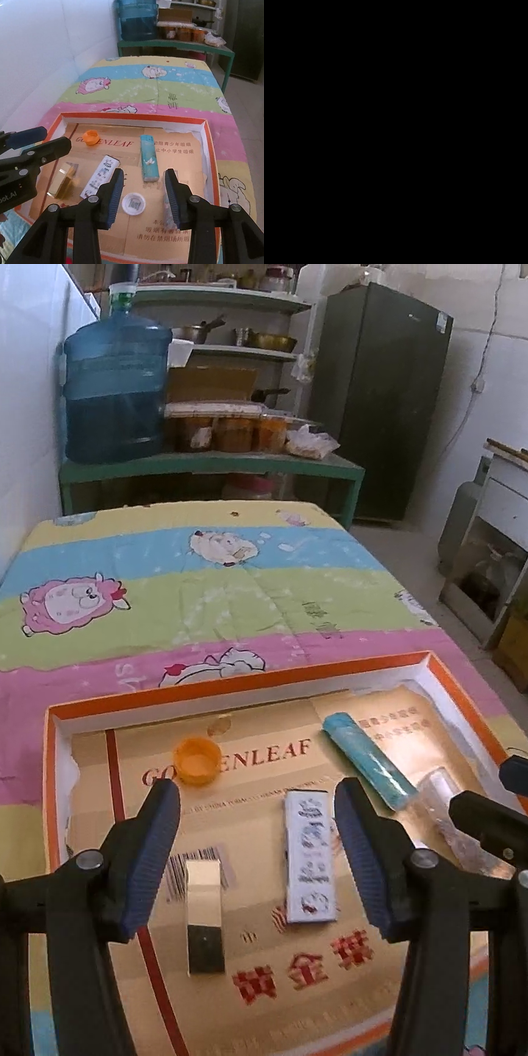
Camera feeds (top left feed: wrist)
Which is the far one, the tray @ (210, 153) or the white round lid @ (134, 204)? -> The tray.
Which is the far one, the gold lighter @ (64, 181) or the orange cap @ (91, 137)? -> The orange cap.
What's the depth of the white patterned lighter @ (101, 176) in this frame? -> Around 0.188 meters.
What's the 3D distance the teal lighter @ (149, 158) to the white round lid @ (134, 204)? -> Around 0.072 meters.
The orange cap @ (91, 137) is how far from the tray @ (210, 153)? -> Around 0.206 meters.
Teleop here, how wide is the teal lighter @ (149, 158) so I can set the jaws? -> Around 0.023 meters.
